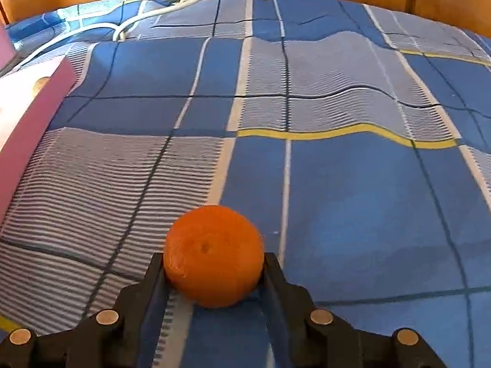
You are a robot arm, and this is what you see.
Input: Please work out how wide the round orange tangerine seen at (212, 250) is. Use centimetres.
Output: 3.6
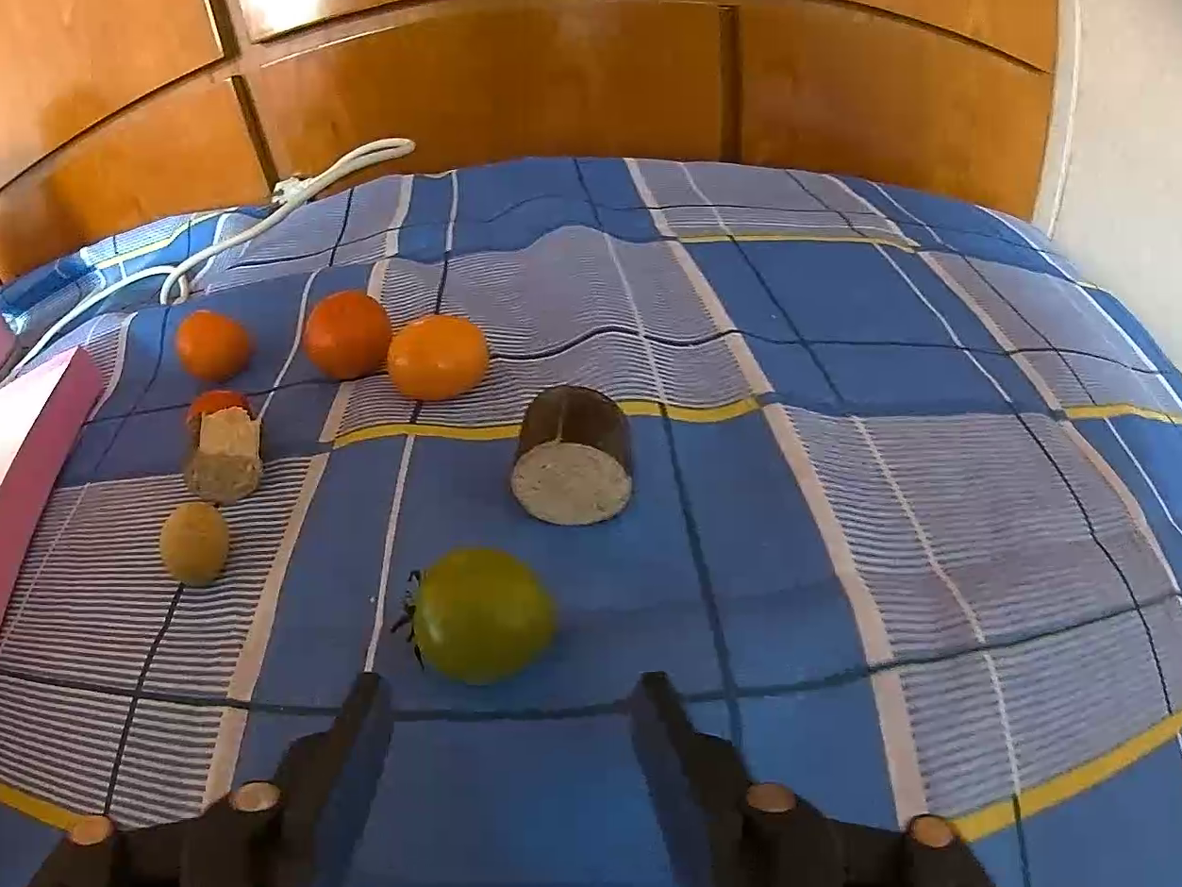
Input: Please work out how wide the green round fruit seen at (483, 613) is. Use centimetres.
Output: 3.3
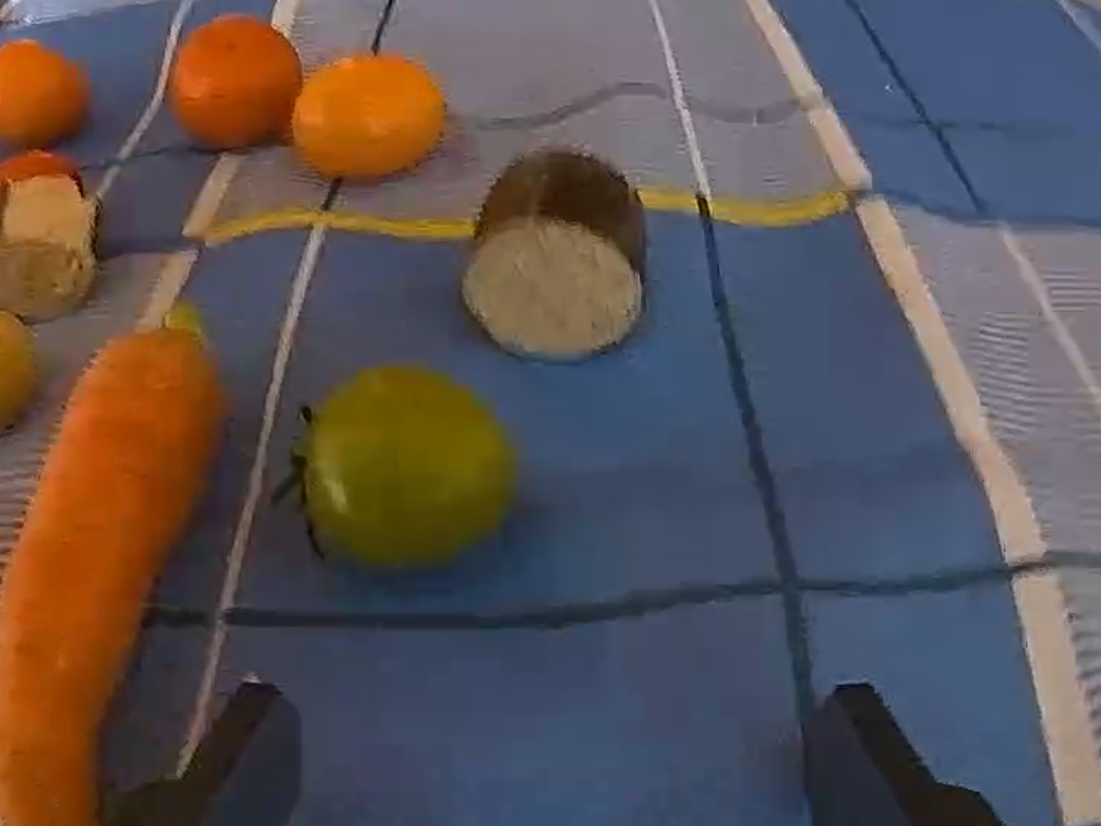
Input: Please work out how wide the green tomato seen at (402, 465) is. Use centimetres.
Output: 3.4
